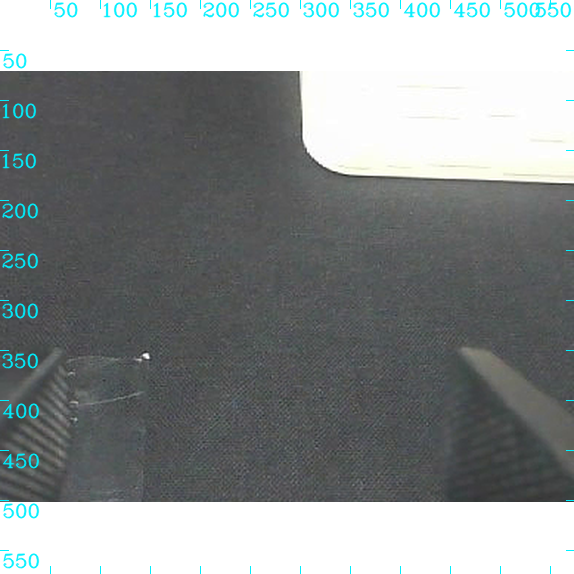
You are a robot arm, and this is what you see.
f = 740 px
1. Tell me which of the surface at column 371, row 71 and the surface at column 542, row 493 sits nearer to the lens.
It's the surface at column 542, row 493.
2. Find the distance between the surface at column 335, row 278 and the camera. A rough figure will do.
Close to 41 cm.
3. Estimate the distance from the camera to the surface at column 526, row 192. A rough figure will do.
Depth: 45 cm.
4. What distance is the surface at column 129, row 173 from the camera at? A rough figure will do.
43 cm, roughly.
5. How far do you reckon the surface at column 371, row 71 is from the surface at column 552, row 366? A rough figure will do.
I'd say 17 cm.
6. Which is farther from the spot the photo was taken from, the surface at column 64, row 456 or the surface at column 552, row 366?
The surface at column 552, row 366, I'd say.
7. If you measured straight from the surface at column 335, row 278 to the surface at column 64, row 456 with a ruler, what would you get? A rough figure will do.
Somewhere around 30 cm.
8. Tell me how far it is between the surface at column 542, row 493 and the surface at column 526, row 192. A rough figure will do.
That's roughly 39 cm.
